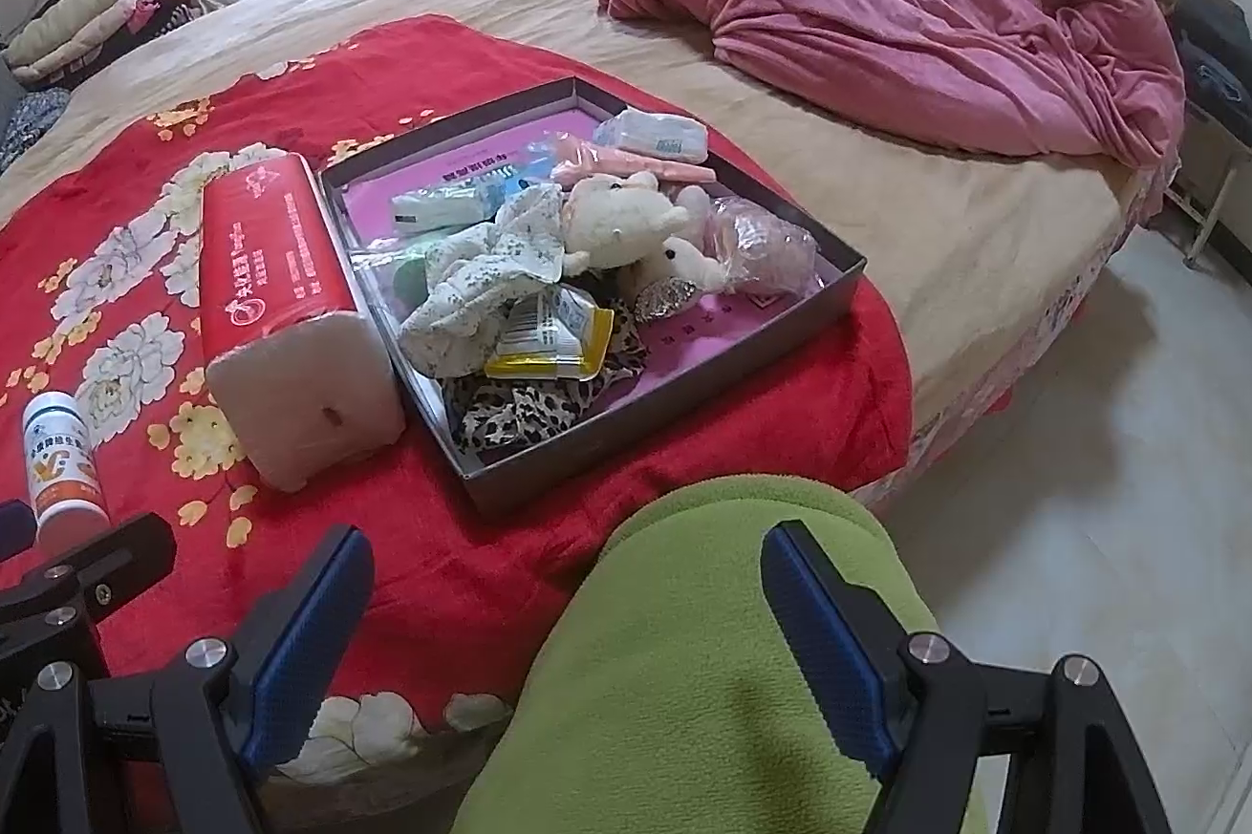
Prompt: Is the white plush toy less than 8 centimetres wide?
Response: yes

Prompt: In the frame, is the dark shallow box at pixel [481, 478] to the right or to the left of the red tissue pack?
Response: right

Prompt: The floral scrunchie at pixel [481, 286] is the destination. Which way should the red tissue pack be pushed: left or right?
Response: right

Prompt: To get to the dark shallow box at pixel [481, 478], what vertical direction in the photo does the floral scrunchie at pixel [481, 286] need to move in?
Response: down

Prompt: To move the red tissue pack at pixel [282, 267] onto the spot where the white plush toy at pixel [626, 219] is, which way and how far in camera left/right, up/down and forward/back? (Unit: cm) Roughly is fine.
Response: 15 centimetres right, then 2 centimetres up, then 1 centimetre forward

Prompt: To get the leopard scrunchie at pixel [520, 416] over to the red tissue pack, would it have to go right or left in the image?
Response: left

Prompt: Relative to where the floral scrunchie at pixel [481, 286] is in the frame, is the leopard scrunchie at pixel [520, 416] up or down?
Response: down

